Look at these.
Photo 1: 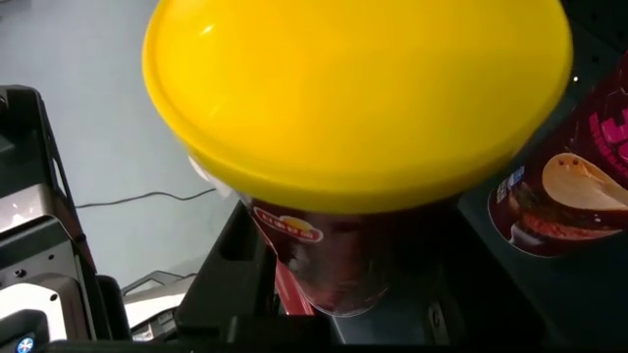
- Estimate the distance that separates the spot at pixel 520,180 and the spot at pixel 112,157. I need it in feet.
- 4.9 ft
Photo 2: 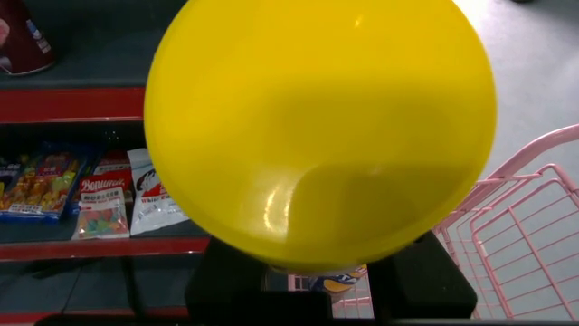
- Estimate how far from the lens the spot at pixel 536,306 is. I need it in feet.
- 3.6 ft
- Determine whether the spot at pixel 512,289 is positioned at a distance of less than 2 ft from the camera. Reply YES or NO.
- NO
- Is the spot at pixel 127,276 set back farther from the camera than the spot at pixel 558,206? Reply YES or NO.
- NO
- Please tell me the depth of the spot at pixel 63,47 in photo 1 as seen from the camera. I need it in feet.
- 5.4 ft
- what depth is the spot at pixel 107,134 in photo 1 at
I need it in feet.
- 4.6 ft
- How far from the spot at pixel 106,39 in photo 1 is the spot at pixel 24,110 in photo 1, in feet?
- 4.8 ft
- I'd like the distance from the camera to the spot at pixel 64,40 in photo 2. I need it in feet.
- 1.4 ft
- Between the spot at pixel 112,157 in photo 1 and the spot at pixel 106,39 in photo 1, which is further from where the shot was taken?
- the spot at pixel 106,39 in photo 1
